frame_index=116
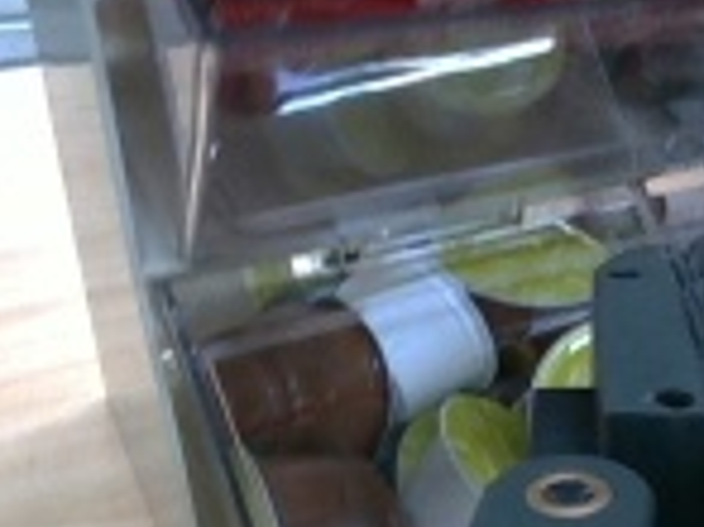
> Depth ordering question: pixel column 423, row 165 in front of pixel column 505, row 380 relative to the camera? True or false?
true
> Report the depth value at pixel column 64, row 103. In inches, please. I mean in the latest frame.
10.9 inches
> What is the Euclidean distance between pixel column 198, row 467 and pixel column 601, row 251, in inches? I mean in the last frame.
4.8 inches
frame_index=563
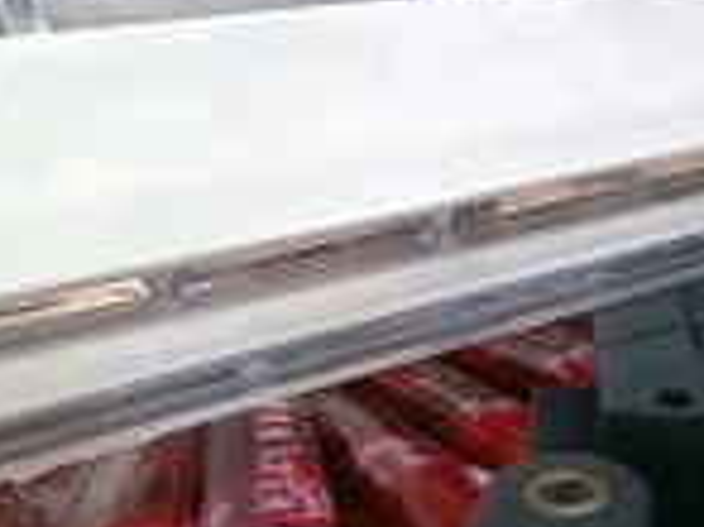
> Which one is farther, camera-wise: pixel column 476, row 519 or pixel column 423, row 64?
pixel column 423, row 64
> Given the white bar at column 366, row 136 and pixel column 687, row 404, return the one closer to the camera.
pixel column 687, row 404
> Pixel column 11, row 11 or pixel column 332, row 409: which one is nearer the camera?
pixel column 332, row 409
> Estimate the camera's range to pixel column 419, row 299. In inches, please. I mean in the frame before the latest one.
11.0 inches
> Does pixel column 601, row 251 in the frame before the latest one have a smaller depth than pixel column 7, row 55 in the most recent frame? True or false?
false
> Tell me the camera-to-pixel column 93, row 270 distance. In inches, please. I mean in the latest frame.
6.0 inches
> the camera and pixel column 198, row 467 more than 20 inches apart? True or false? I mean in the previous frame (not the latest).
false
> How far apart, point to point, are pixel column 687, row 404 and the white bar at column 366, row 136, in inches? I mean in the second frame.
4.1 inches
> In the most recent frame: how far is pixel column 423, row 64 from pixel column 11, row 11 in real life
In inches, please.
70.2 inches
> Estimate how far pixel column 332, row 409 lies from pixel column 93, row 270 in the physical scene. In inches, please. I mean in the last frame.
2.4 inches
